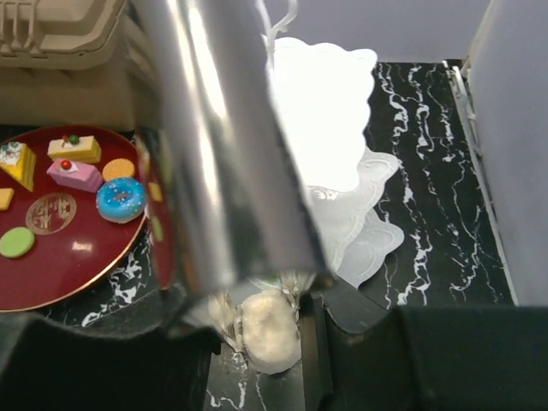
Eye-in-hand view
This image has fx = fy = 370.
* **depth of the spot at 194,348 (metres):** 0.10
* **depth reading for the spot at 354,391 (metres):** 0.06
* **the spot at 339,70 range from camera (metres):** 0.29
